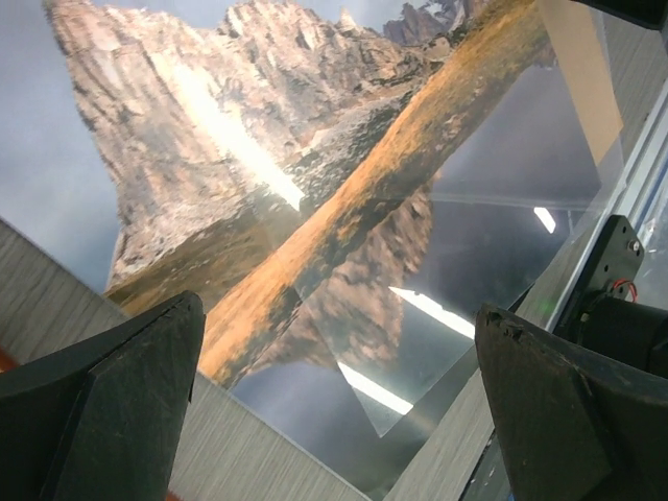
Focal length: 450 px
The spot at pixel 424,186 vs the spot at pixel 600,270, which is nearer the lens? the spot at pixel 424,186
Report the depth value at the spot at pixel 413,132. around 24.8 cm
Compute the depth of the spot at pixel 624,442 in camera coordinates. around 6.8 cm
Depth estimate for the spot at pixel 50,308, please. around 17.2 cm
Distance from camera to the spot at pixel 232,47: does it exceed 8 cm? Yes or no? yes
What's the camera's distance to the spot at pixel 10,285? around 16.4 cm
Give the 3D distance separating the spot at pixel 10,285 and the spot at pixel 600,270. around 39.9 cm
